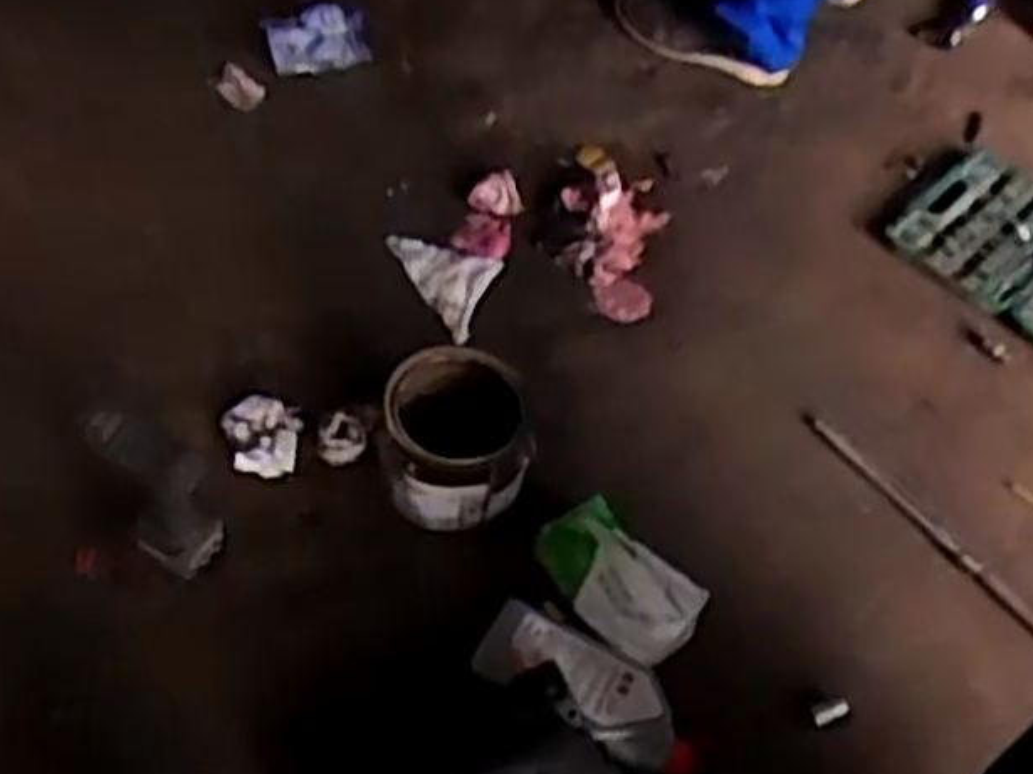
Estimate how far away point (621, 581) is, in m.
1.278
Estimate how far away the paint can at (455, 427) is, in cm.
135.1
